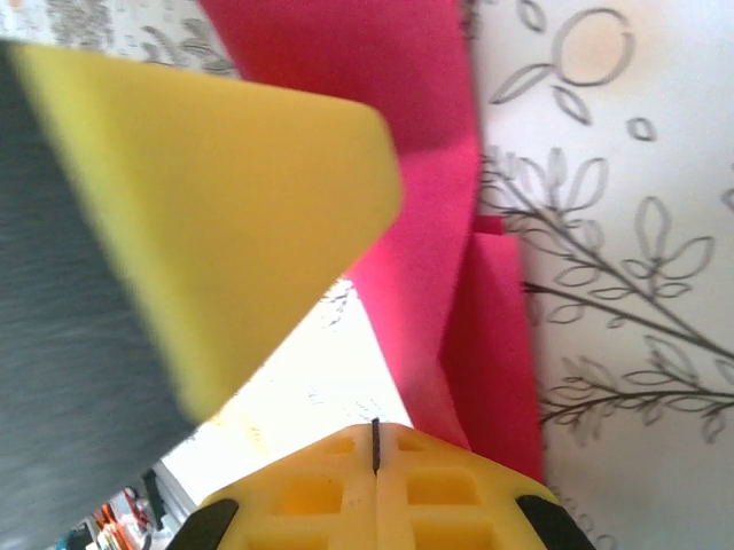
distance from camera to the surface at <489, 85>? Estimated at 2.6 inches.
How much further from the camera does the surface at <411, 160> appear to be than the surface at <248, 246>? The surface at <411, 160> is farther by 1.4 inches.
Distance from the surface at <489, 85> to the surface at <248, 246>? The distance is about 1.8 inches.
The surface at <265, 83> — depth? About 3.9 inches.
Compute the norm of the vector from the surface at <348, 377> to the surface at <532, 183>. That's roughly 2.8 inches.
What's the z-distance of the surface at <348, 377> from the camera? Maybe 4.6 inches.
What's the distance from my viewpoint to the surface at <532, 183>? Somewhere near 2.6 inches.
